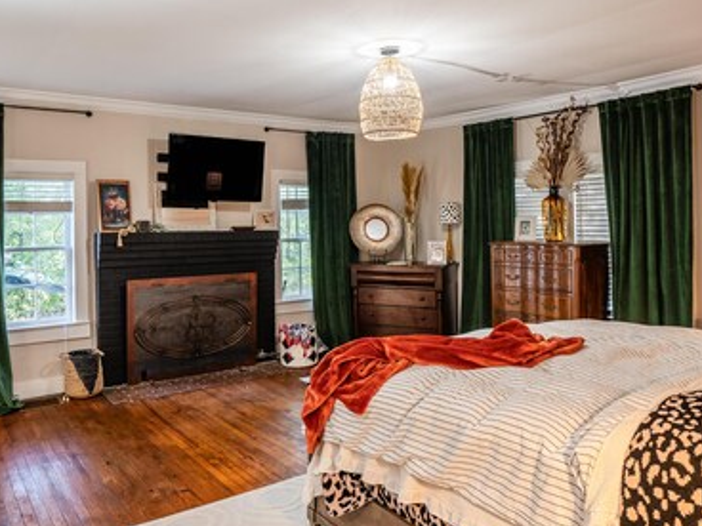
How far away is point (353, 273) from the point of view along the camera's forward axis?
6.65 m

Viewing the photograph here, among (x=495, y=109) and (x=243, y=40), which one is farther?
(x=495, y=109)

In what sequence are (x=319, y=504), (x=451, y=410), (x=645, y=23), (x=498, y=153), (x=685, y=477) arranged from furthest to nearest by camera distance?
(x=498, y=153), (x=645, y=23), (x=319, y=504), (x=451, y=410), (x=685, y=477)

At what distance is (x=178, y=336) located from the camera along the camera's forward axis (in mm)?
5532

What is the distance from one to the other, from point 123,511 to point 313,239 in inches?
150

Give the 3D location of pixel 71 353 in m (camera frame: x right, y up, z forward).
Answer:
(-2.41, -0.77, 5.01)

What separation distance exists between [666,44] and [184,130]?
4.04 meters

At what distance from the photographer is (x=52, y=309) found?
16.6 feet

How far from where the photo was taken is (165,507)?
10.3 feet

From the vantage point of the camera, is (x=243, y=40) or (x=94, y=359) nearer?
(x=243, y=40)

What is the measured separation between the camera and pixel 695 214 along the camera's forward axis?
4622 mm

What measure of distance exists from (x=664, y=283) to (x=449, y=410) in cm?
320

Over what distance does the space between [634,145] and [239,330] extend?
12.9 ft

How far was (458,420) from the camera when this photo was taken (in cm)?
217

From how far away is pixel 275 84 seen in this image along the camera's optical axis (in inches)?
185

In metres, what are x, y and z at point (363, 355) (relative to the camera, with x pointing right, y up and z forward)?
(0.05, -0.43, 2.82)

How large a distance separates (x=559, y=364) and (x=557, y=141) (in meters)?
3.23

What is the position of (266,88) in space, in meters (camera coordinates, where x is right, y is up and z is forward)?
(-0.72, 1.47, 4.83)

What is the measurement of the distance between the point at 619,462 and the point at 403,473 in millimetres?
800

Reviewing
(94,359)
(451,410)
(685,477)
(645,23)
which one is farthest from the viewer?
(94,359)

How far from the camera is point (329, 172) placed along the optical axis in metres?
6.54

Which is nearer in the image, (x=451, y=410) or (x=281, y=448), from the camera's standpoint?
(x=451, y=410)

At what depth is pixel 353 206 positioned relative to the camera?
678cm
